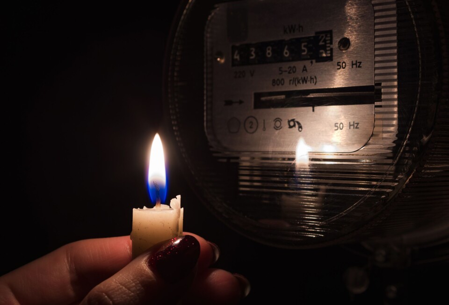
the lit candle @ (160, 213) - width:
17mm
the candle flame @ (157, 172) depth:
229mm
max dimension of the candle flame @ (157, 172):
25mm
